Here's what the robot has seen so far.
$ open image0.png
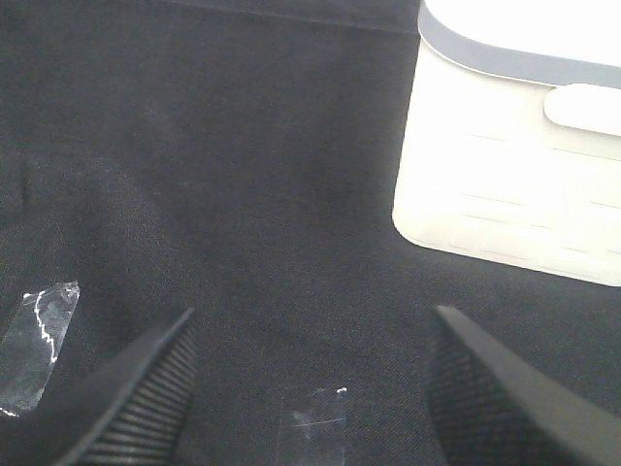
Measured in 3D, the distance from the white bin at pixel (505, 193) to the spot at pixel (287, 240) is 0.183 m.
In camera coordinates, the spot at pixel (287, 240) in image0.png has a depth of 0.432 m.
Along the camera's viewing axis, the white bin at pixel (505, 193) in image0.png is 0.358 m out.
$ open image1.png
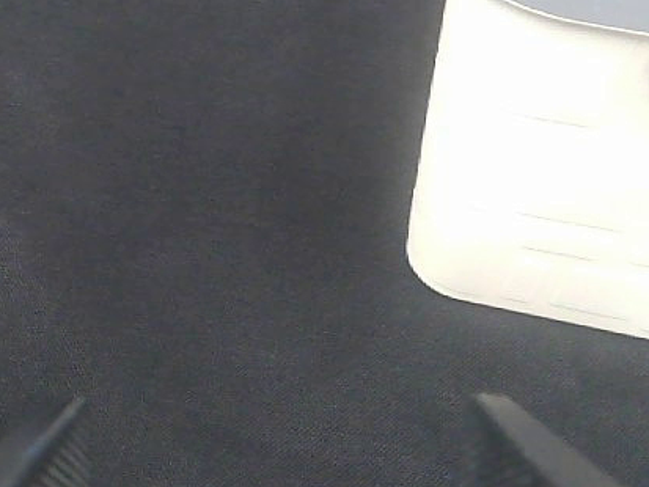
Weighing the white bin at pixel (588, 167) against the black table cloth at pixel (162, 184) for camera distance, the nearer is the white bin.
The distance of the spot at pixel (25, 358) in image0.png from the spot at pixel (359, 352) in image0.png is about 0.243 m.
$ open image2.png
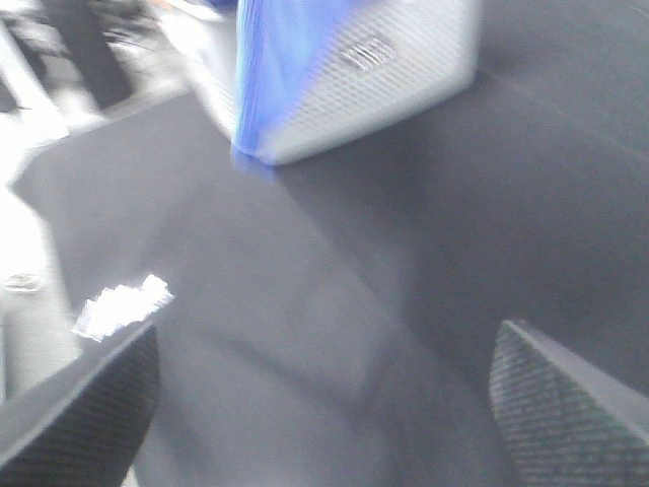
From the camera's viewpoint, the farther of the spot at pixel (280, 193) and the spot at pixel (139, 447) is the spot at pixel (280, 193).
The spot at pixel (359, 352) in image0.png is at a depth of 0.369 m.
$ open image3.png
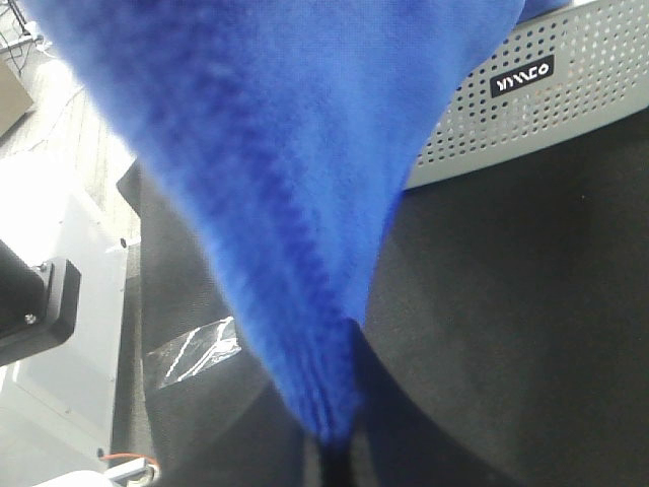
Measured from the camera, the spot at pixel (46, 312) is 0.431 m away.
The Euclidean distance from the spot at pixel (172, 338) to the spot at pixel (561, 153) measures 0.364 m.
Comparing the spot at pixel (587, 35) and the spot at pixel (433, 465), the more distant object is the spot at pixel (587, 35).
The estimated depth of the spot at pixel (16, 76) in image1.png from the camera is 0.524 m.
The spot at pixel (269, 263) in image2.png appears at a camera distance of 0.464 m.
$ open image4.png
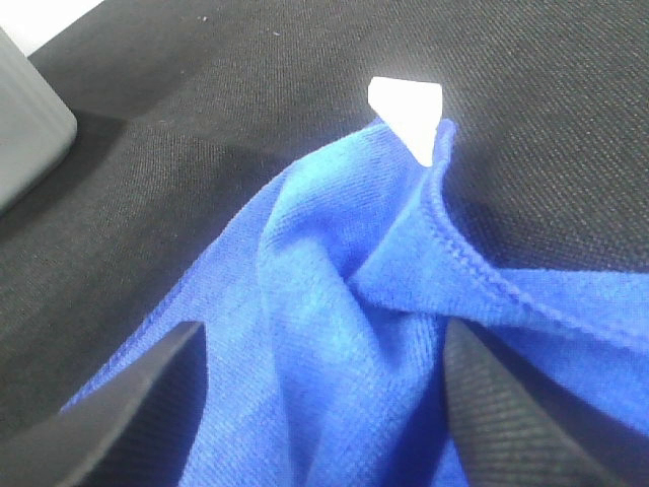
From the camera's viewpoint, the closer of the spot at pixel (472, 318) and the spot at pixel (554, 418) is the spot at pixel (554, 418).
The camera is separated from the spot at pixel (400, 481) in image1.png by 0.369 m.
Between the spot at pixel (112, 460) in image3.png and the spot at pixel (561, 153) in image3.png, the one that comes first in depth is the spot at pixel (561, 153) in image3.png.
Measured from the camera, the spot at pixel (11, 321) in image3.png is 0.420 m away.
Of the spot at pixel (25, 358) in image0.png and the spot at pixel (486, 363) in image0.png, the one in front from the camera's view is the spot at pixel (486, 363) in image0.png.
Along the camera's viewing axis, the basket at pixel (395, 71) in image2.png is 0.555 m out.
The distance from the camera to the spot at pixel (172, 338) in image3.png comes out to 0.418 m.
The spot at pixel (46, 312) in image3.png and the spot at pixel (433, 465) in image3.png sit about 0.444 m from each other.
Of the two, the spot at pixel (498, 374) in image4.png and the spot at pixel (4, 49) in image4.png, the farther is the spot at pixel (4, 49) in image4.png.
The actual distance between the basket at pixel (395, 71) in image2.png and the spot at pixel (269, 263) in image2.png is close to 0.257 m.
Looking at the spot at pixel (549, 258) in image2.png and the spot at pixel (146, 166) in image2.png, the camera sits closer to the spot at pixel (549, 258) in image2.png.
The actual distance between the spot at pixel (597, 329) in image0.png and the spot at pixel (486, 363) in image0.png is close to 0.363 m.
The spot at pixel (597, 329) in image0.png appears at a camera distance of 0.389 m.
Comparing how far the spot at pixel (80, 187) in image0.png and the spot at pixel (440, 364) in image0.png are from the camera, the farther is the spot at pixel (80, 187) in image0.png.
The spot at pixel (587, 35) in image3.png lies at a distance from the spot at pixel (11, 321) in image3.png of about 0.504 m.
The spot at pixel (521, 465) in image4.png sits 0.082 m from the camera.
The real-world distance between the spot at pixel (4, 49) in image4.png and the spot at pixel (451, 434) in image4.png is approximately 0.237 m.
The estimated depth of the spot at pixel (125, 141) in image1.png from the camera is 0.493 m.
